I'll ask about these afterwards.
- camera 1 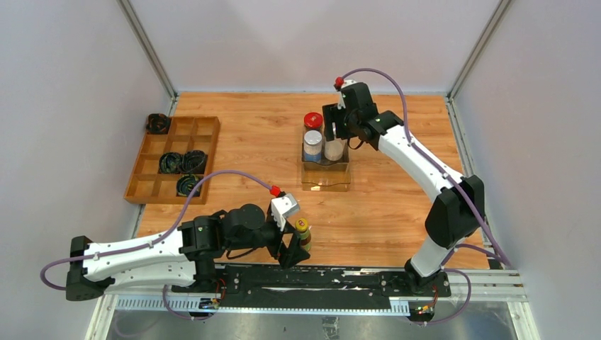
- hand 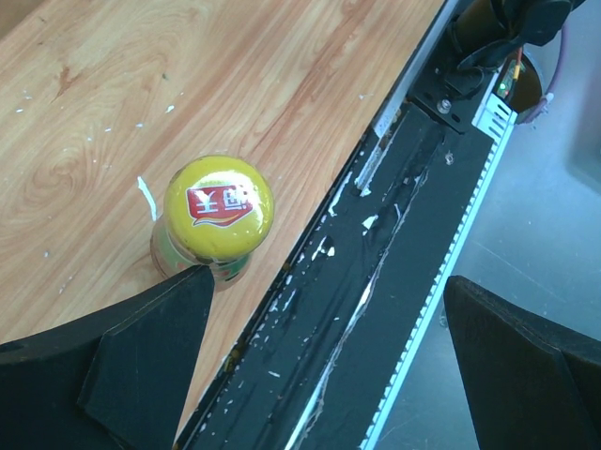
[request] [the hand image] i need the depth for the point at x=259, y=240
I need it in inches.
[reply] 5.0
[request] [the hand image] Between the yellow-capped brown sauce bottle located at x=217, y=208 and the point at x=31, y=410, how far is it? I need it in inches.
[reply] 2.7
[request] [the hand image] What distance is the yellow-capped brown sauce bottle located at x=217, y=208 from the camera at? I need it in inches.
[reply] 4.8
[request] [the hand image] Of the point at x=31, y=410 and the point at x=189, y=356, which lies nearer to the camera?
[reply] point at x=31, y=410
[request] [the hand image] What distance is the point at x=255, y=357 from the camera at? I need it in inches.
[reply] 11.9
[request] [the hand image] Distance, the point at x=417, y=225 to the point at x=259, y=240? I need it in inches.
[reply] 10.2
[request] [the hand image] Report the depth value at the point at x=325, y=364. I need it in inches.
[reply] 12.4
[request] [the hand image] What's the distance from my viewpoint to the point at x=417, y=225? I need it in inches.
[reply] 14.1
